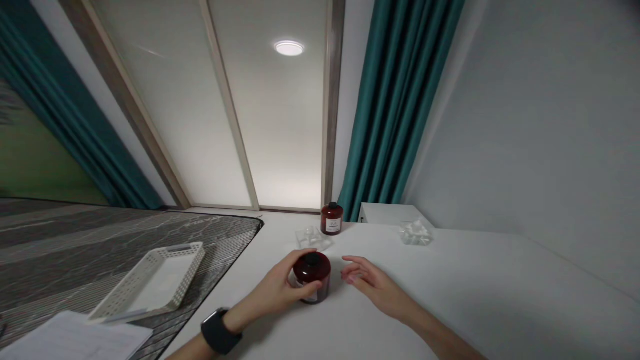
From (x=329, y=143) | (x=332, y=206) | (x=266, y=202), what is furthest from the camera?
(x=266, y=202)

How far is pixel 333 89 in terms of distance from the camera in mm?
1019

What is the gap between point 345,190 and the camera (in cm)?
133.3

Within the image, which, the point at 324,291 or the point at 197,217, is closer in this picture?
the point at 324,291

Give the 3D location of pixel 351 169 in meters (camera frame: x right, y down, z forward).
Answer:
(0.246, -0.132, 1.204)

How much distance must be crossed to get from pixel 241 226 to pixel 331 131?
101.7 cm

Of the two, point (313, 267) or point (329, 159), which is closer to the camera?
point (313, 267)

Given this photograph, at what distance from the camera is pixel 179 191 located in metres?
1.99

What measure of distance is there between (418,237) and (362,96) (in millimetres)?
1005

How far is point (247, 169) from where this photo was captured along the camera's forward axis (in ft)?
5.38

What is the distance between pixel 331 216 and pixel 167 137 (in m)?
1.96

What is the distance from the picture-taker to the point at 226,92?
119.2 centimetres

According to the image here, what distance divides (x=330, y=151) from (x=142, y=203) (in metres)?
2.35

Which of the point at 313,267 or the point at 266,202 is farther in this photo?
the point at 266,202

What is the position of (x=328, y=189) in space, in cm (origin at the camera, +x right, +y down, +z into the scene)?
(8.7, 8.2, 146.3)

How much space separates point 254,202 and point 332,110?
1.54m

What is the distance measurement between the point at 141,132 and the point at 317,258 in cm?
219.0

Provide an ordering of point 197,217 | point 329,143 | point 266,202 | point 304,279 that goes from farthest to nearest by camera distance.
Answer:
point 266,202, point 329,143, point 197,217, point 304,279

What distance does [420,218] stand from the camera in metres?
0.48

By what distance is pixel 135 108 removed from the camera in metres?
1.37

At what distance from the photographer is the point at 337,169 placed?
1303 millimetres

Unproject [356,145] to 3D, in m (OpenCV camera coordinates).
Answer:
(0.259, -0.336, 1.090)

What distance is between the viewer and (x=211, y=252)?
68.4cm
